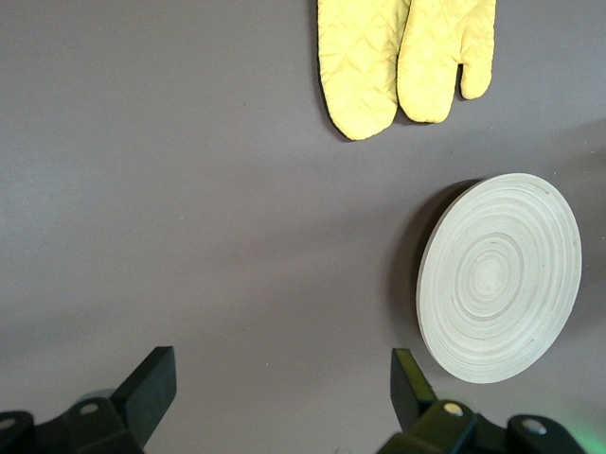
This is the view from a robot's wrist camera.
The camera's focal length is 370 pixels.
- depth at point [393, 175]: 47 centimetres
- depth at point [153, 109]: 37 centimetres
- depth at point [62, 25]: 33 centimetres
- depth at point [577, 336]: 65 centimetres
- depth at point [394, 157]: 47 centimetres
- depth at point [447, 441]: 9 centimetres
